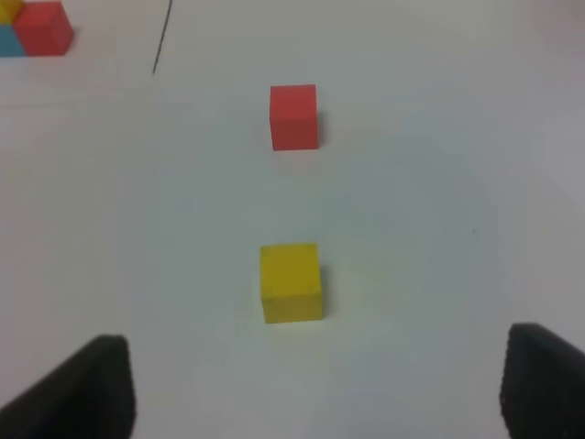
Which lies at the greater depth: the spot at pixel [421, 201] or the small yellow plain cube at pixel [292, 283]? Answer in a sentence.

Out of the spot at pixel [421, 201] and the small yellow plain cube at pixel [292, 283], the one further from the camera is the spot at pixel [421, 201].

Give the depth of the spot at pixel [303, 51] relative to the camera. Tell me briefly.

The spot at pixel [303, 51] sits 59.1 centimeters from the camera.

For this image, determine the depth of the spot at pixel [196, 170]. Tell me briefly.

The depth of the spot at pixel [196, 170] is 49.2 centimeters.

